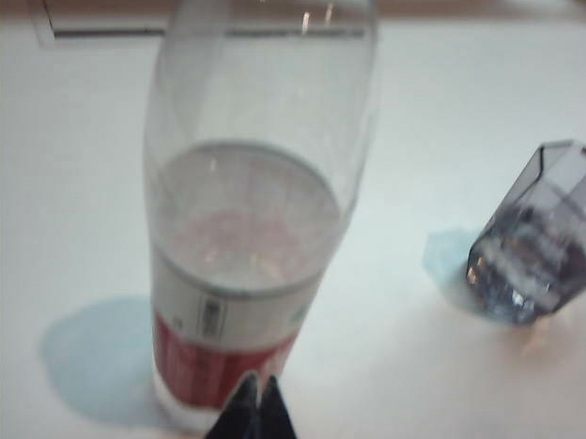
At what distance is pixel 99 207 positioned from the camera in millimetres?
292

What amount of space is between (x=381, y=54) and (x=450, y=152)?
0.600ft

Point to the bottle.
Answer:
(248, 231)

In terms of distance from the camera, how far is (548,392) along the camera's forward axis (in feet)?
0.888

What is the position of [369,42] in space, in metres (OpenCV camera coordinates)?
(0.099, -0.228, 0.551)

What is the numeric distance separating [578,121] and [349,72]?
30.3 cm

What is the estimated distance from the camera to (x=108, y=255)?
0.883 ft

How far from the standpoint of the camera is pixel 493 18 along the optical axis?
718 mm

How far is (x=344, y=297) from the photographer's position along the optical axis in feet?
0.937

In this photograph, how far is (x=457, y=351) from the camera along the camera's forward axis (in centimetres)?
27.7

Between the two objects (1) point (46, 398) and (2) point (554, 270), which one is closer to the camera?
(1) point (46, 398)

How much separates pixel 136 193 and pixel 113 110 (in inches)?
3.80

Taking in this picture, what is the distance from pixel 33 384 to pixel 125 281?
70mm

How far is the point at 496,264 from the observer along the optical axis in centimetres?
28.3

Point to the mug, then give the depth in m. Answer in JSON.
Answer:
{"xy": [538, 239], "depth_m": 0.252}

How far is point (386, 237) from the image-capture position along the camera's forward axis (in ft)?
1.087

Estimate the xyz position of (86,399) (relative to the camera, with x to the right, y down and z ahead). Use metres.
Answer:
(-0.102, 0.089, 0.214)

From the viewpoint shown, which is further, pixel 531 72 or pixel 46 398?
pixel 531 72

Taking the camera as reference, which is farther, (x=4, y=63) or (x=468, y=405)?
(x=4, y=63)
